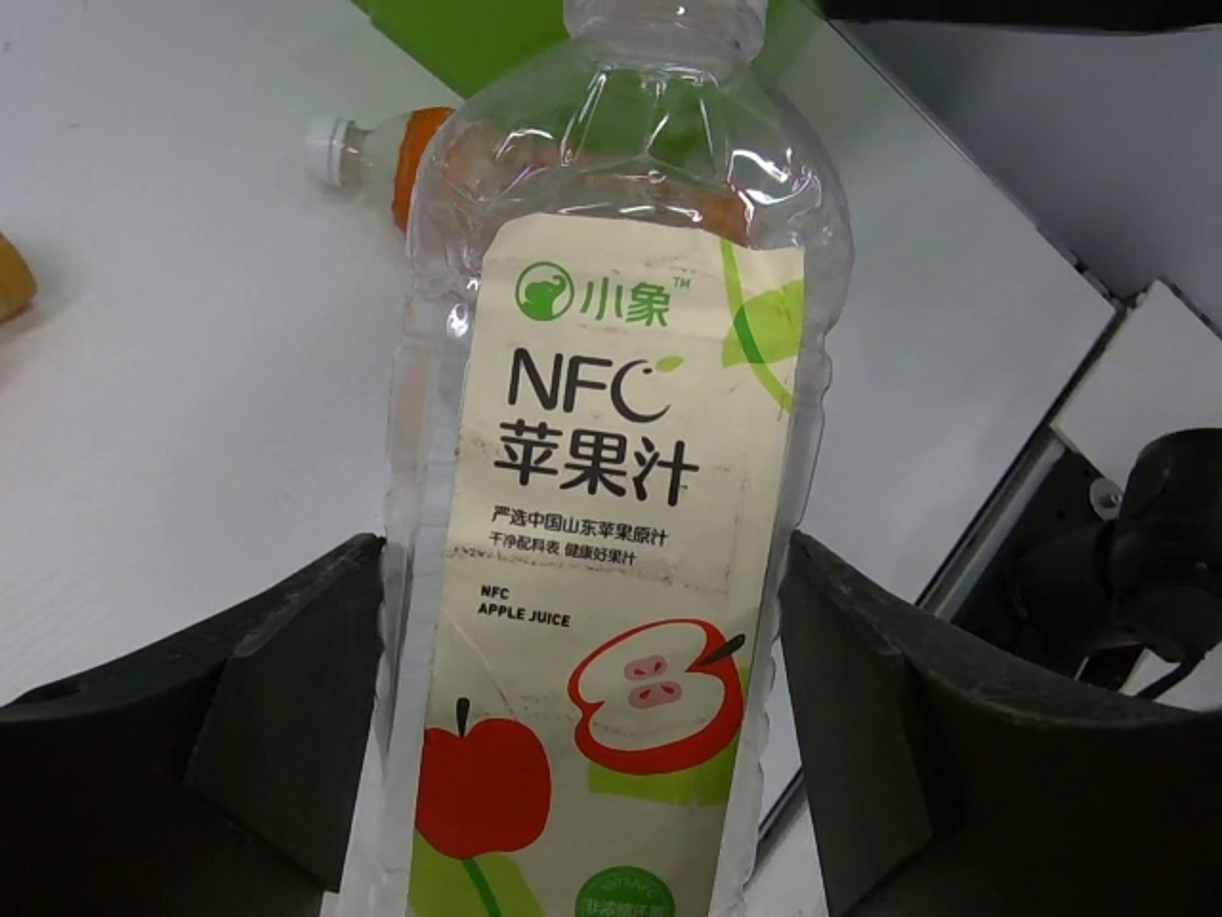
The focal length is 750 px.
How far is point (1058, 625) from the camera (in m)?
0.385
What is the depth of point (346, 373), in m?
0.345
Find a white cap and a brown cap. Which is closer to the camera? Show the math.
White cap: at (325, 142), depth ≈ 33.9 cm
Brown cap: at (20, 285), depth ≈ 29.3 cm
Comparison: 29.3 < 33.9
Closer: brown cap
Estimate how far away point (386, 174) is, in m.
0.350
